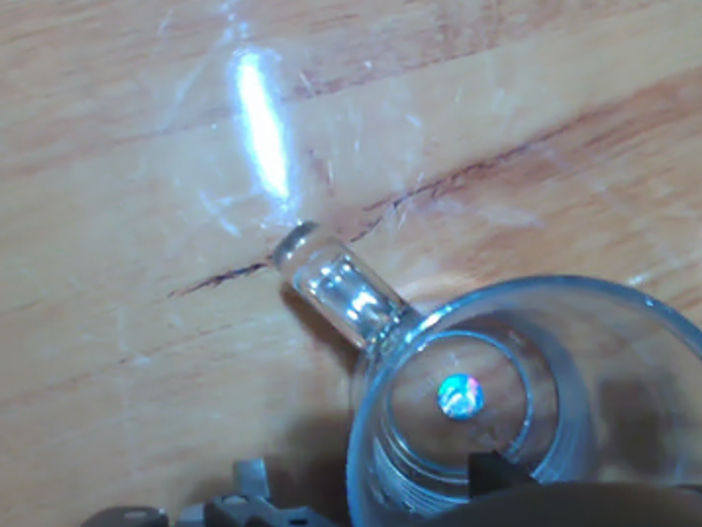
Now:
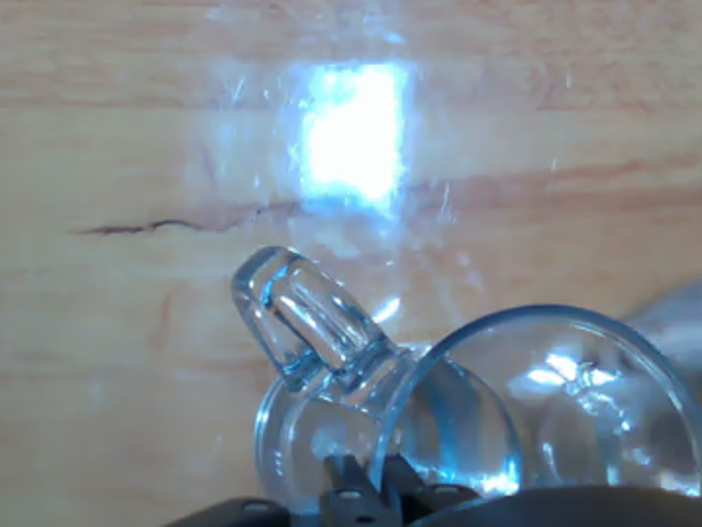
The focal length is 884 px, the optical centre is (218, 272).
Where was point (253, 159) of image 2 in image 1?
[371, 143]
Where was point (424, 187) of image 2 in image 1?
[583, 118]
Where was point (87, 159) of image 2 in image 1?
[167, 201]
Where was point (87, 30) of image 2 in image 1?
[121, 47]
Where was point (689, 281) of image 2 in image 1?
out of view
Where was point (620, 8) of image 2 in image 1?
out of view
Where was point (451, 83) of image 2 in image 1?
out of view
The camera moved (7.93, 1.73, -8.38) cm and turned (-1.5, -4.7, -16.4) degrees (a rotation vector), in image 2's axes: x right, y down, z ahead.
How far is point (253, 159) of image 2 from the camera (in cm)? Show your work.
Match in image 1: (371, 143)
Lens distortion: small
With the camera's turn undone = (371, 143) rotated by (1.5, 4.7, 16.4) degrees = (481, 177)
Parallax in x = 481 − 253 = 228 px
Pixels from centre = 481 − 218 = 263 px
Depth = (focal length × move right − pixels from centre × move ahead) / parallax = (884 × 7.93 − 263 × (-8.38)) / 228 = (7010.12 − (-2203.94)) / 228 = 9214.06 / 228 = 40.4 cm
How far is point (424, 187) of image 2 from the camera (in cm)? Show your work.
Match in image 1: (583, 118)
Lens distortion: small
With the camera's turn undone = (583, 118) rotated by (1.5, 4.7, 16.4) degrees = (705, 213)
Parallax in x = 705 − 424 = 281 px
Pixels from centre = 705 − 218 = 487 px
Depth = (focal length × move right − pixels from centre × move ahead) / parallax = (884 × 7.93 − 487 × (-8.38)) / 281 = (7010.12 − (-4081.06)) / 281 = 11091.18 / 281 = 39.5 cm
